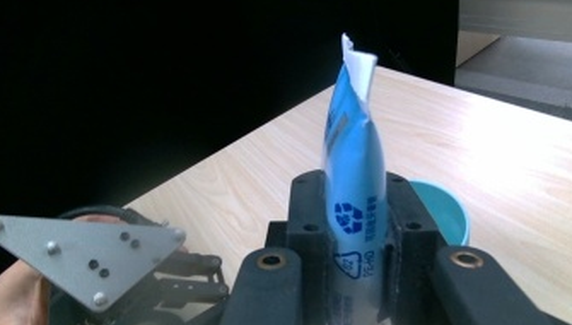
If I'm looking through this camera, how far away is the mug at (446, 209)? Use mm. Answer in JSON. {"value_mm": 250}
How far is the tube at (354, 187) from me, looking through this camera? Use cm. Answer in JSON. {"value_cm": 7.7}
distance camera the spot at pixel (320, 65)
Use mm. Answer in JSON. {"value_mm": 1277}
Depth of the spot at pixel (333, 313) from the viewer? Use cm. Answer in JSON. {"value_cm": 8.3}
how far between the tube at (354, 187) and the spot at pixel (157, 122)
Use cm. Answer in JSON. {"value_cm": 103.0}
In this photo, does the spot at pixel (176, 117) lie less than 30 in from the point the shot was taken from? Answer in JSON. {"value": false}
